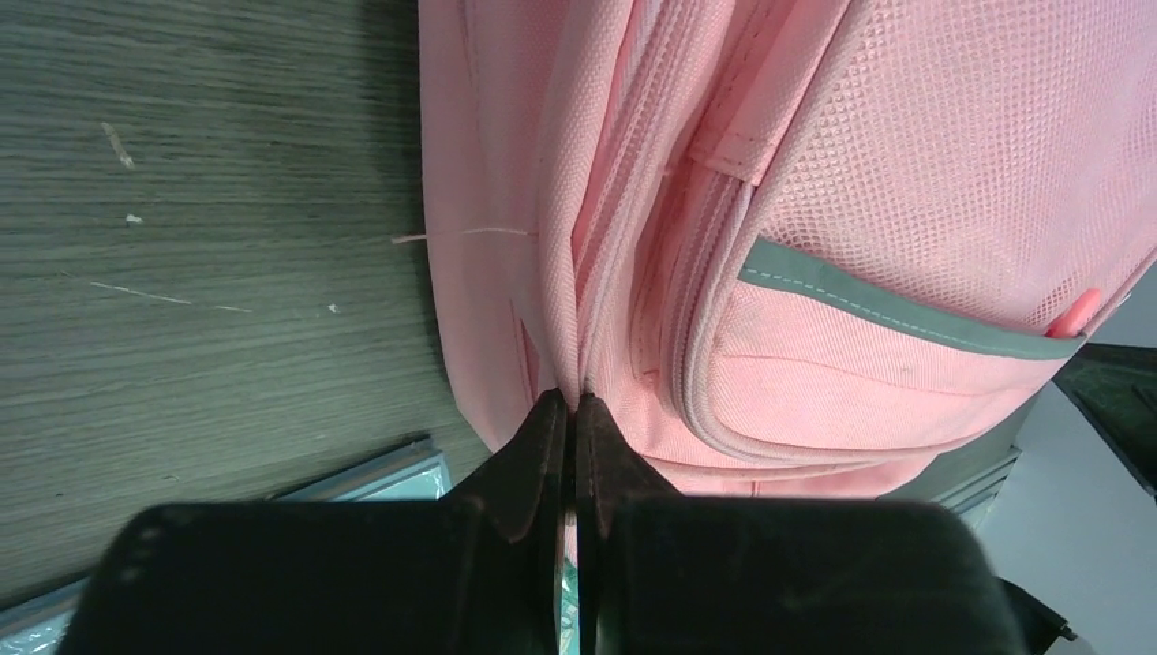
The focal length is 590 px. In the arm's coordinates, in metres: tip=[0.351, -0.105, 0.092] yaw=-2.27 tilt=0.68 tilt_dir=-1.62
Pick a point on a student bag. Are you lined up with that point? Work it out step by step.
Student bag: pixel (873, 178)
Going straight down, the gripper lands at: (522, 362)
Gap right in the image ≈ 0.055 m
Gap up in the image ≈ 0.056 m
Image right, in the arm's axes = (cos(yaw), sin(yaw)) = (cos(-2.27), sin(-2.27)) = (-0.644, -0.765)
Image up, in the arm's axes = (-sin(yaw), cos(yaw)) = (0.765, -0.644)
Move = gap right × image right + gap up × image up = 0.055 × (-0.644, -0.765) + 0.056 × (0.765, -0.644) = (0.007, -0.078) m
New position = tip + move = (0.351, -0.105) + (0.007, -0.078) = (0.358, -0.183) m
Distance to move = √(0.007² + (-0.078)²) = 0.078 m
Lined up (within 0.02 m)? 0.078 ≥ 0.02, so no
